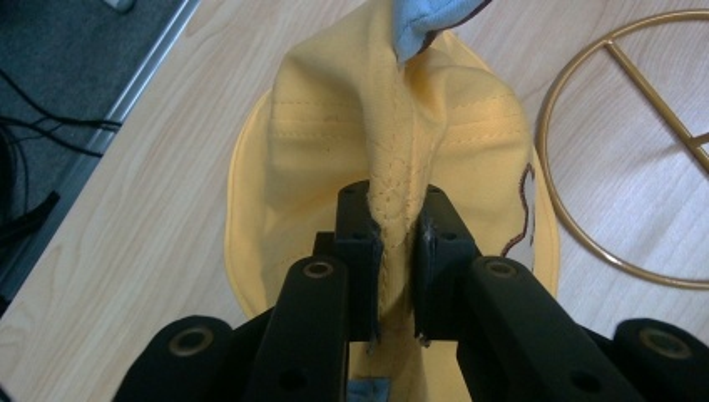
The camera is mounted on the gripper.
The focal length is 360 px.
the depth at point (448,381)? about 108 millimeters
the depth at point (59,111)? about 1121 millimeters
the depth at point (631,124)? about 214 millimeters
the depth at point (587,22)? about 224 millimeters
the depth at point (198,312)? about 263 millimeters
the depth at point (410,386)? about 92 millimeters
